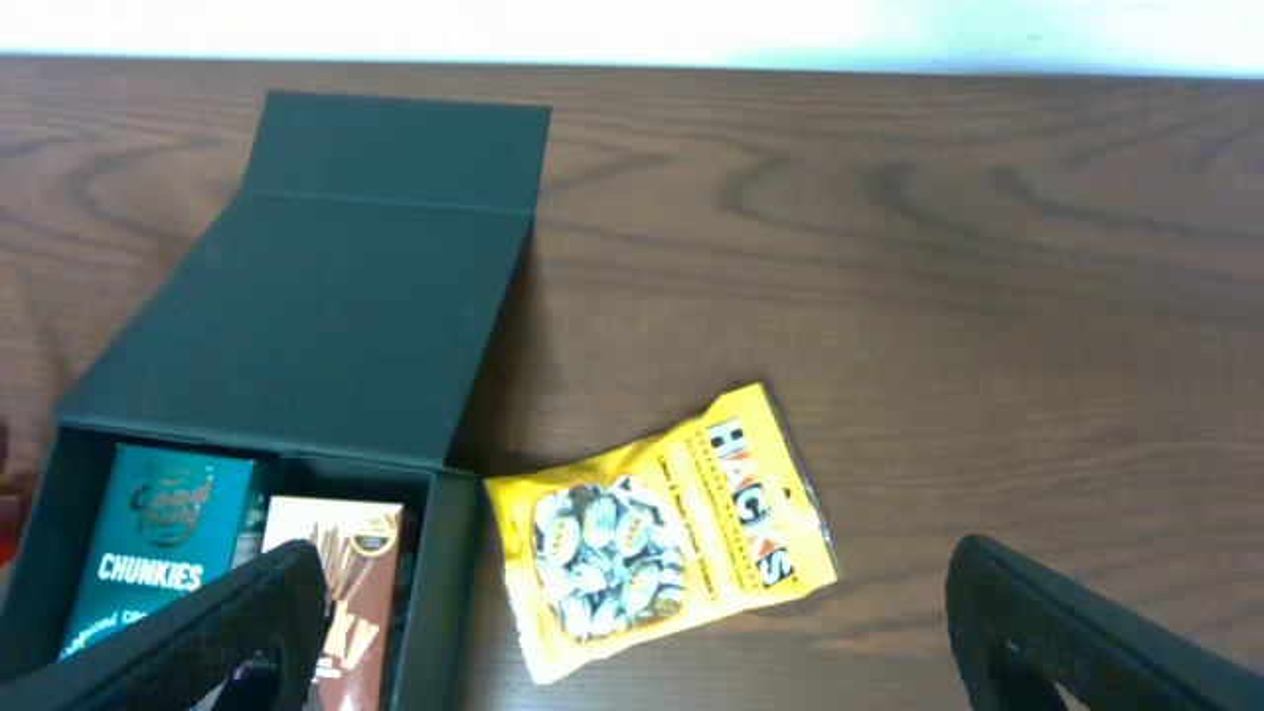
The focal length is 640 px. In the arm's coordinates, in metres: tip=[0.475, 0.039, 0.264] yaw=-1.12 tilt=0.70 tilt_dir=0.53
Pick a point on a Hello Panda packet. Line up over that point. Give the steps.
Hello Panda packet: at (664, 534)
Going straight down, the gripper lands at: (659, 547)
Offset right in the image ≈ 0.003 m
Offset up in the image ≈ 0.008 m
Image right, in the arm's axes = (cos(yaw), sin(yaw)) = (cos(-1.12), sin(-1.12)) = (0.436, -0.900)
Image up, in the arm's axes = (-sin(yaw), cos(yaw)) = (0.900, 0.436)
Move = offset right × image right + offset up × image up = 0.003 × (0.436, -0.900) + 0.008 × (0.900, 0.436) = (0.009, 0.001) m
Target = tip + move = (0.475, 0.039) + (0.009, 0.001) = (0.484, 0.040) m
Distance to move = √(0.009² + 0.001²) = 0.009 m
Lined up to begin with (within 0.02 m)? 0.009 < 0.02, so yes
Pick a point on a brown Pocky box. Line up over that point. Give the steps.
Brown Pocky box: at (348, 530)
Going straight down, the gripper lands at: (659, 547)
Offset right in the image ≈ -0.165 m
Offset up in the image ≈ 0.008 m
Image right, in the arm's axes = (cos(yaw), sin(yaw)) = (cos(-1.12), sin(-1.12)) = (0.436, -0.900)
Image up, in the arm's axes = (-sin(yaw), cos(yaw)) = (0.900, 0.436)
Move = offset right × image right + offset up × image up = -0.165 × (0.436, -0.900) + 0.008 × (0.900, 0.436) = (-0.065, 0.152) m
Target = tip + move = (0.475, 0.039) + (-0.065, 0.152) = (0.410, 0.191) m
Distance to move = √((-0.065)² + 0.152²) = 0.165 m
Lined up to begin with (within 0.02 m)? 0.165 ≥ 0.02, so no
